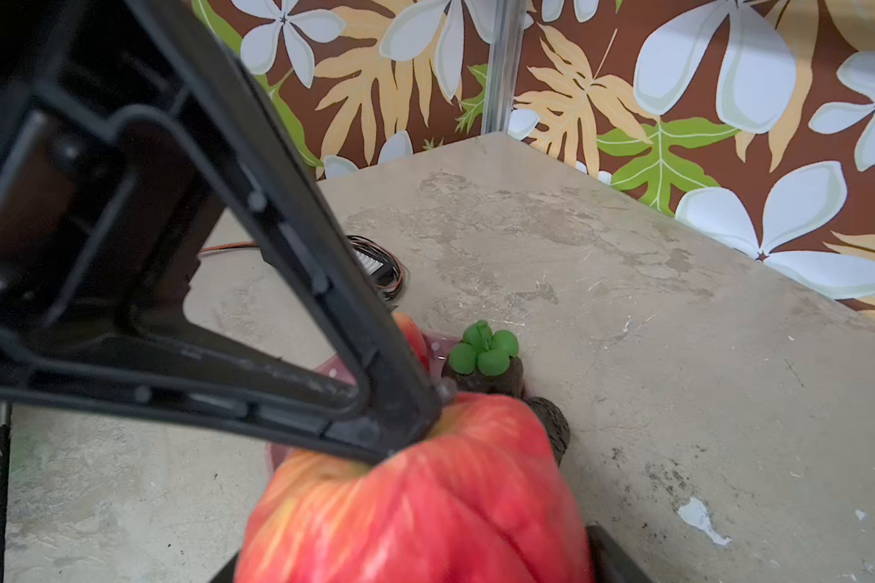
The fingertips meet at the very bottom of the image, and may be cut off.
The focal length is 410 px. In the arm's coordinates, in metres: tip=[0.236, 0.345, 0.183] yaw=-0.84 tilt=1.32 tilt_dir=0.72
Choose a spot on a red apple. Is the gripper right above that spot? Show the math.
Red apple: pixel (410, 556)
Going straight down, the gripper lands at: (424, 554)
Gap right in the image ≈ -0.003 m
Gap up in the image ≈ -0.015 m
Image right, in the arm's axes = (cos(yaw), sin(yaw)) = (cos(-0.84), sin(-0.84)) = (0.667, -0.745)
Image up, in the arm's axes = (-sin(yaw), cos(yaw)) = (0.745, 0.667)
Move = gap right × image right + gap up × image up = -0.003 × (0.667, -0.745) + (-0.015) × (0.745, 0.667) = (-0.013, -0.008) m
Target = tip + move = (0.236, 0.345) + (-0.013, -0.008) = (0.223, 0.337) m
Length of the move = √((-0.013)² + (-0.008)²) = 0.015 m
Lined up (within 0.02 m)? 0.015 < 0.02, so yes
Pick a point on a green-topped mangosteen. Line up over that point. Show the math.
Green-topped mangosteen: pixel (484, 352)
Going straight down, the gripper lands at: (424, 554)
Gap right in the image ≈ 0.042 m
Gap up in the image ≈ 0.155 m
Image right, in the arm's axes = (cos(yaw), sin(yaw)) = (cos(-0.84), sin(-0.84)) = (0.667, -0.745)
Image up, in the arm's axes = (-sin(yaw), cos(yaw)) = (0.745, 0.667)
Move = gap right × image right + gap up × image up = 0.042 × (0.667, -0.745) + 0.155 × (0.745, 0.667) = (0.143, 0.072) m
Target = tip + move = (0.236, 0.345) + (0.143, 0.072) = (0.379, 0.417) m
Length of the move = √(0.143² + 0.072²) = 0.160 m
Lined up before the move (within 0.02 m)? 0.160 ≥ 0.02, so no
